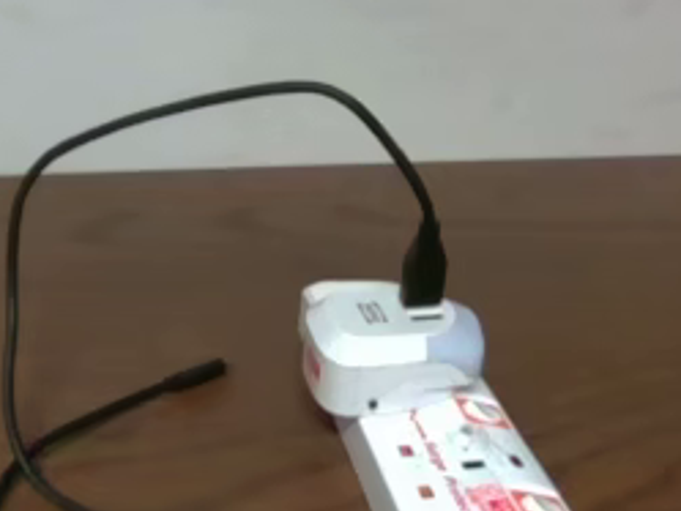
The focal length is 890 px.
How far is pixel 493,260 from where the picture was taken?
It's roughly 0.512 metres from the lens.
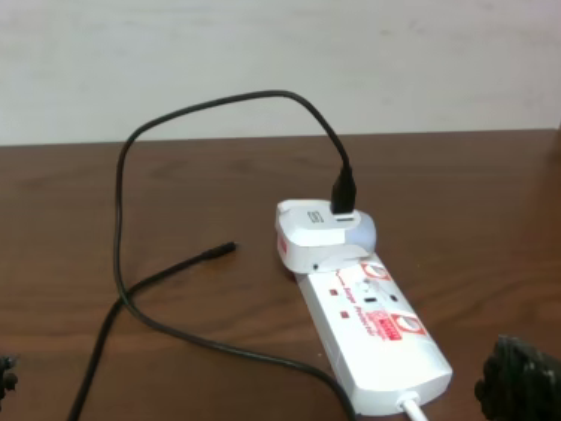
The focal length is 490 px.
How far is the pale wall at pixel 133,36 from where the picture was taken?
It's roughly 0.511 metres from the lens.
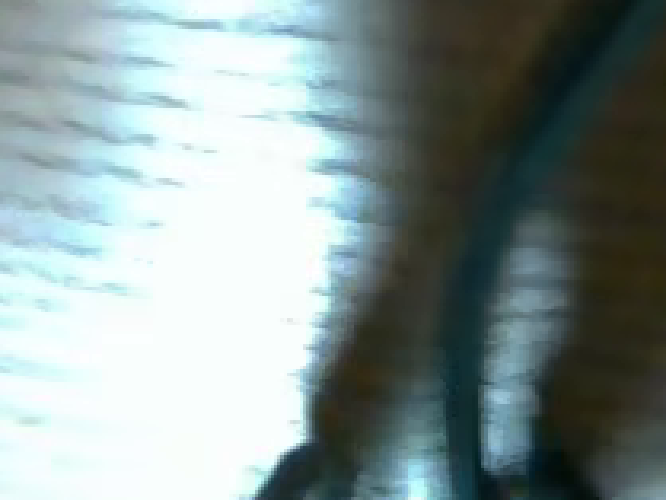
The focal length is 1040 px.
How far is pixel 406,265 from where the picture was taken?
It's roughly 0.085 metres from the lens.
